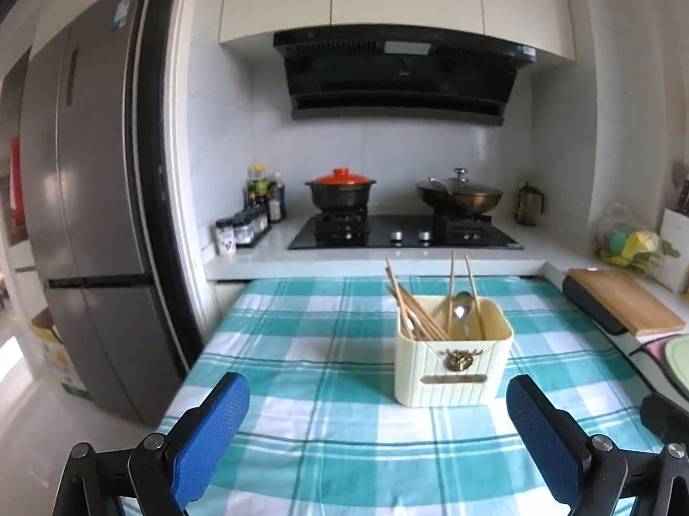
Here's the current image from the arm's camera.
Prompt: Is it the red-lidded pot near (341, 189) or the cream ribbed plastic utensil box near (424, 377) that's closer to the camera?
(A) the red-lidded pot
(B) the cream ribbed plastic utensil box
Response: (B) the cream ribbed plastic utensil box

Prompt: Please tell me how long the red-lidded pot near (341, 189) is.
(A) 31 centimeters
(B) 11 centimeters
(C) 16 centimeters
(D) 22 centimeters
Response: (D) 22 centimeters

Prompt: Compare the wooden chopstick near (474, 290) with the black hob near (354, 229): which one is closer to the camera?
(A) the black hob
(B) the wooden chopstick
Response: (B) the wooden chopstick

